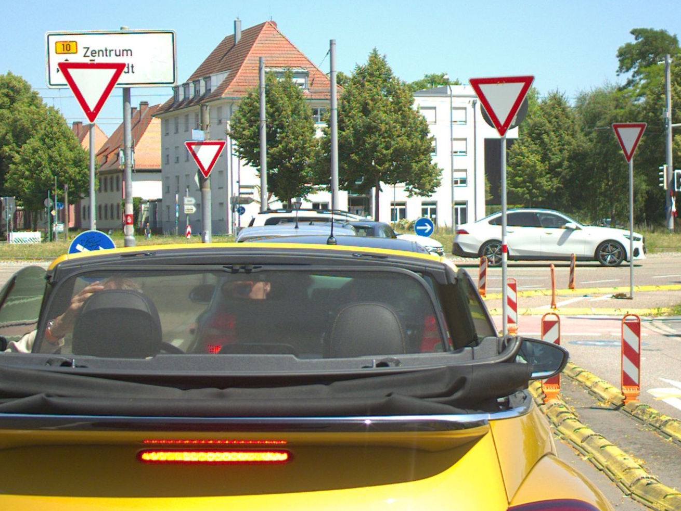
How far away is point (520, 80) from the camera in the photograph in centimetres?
2143

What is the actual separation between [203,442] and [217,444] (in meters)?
0.06

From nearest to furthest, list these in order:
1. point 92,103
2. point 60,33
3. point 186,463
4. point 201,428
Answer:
1. point 186,463
2. point 201,428
3. point 92,103
4. point 60,33

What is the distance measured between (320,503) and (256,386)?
0.46 metres

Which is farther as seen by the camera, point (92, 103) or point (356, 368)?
point (92, 103)

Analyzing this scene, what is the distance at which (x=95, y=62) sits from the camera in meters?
25.4

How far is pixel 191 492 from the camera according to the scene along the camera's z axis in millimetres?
3436

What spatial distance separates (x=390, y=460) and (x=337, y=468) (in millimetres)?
107

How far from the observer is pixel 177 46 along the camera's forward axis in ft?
83.8

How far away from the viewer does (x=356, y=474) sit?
3.47 meters

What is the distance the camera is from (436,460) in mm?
3426

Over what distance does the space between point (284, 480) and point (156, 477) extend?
251 mm

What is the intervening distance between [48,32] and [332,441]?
2224 cm

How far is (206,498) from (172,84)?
22.4 m

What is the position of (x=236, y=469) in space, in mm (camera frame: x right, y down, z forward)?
(-198, 403, 3387)

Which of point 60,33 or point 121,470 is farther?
point 60,33

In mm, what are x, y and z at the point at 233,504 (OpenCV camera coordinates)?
(-204, 474, 3418)

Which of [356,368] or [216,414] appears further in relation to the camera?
[356,368]

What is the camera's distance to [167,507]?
11.3 ft

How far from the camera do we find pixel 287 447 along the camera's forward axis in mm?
3576

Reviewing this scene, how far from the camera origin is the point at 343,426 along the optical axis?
12.0 ft

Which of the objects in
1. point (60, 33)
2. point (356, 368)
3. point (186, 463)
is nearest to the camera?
point (186, 463)

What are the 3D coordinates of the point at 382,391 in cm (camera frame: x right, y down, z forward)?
(9, 28, 375)
